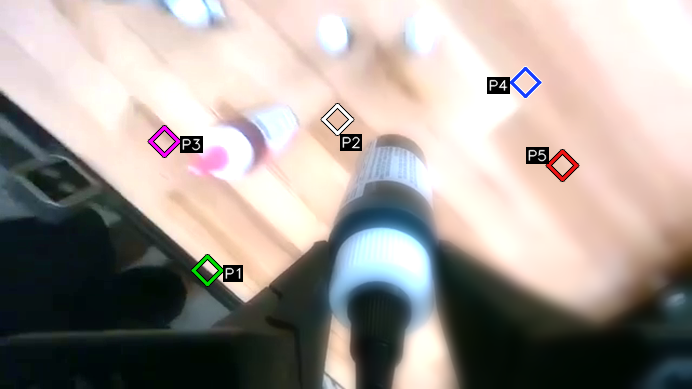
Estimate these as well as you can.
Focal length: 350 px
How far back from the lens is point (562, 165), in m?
0.264 metres
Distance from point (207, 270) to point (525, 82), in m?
0.333 metres
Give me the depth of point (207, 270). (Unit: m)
0.360 metres
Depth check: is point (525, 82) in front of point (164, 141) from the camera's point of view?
Yes
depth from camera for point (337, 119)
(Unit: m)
0.277 metres
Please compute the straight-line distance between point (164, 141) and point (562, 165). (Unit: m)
0.330 metres
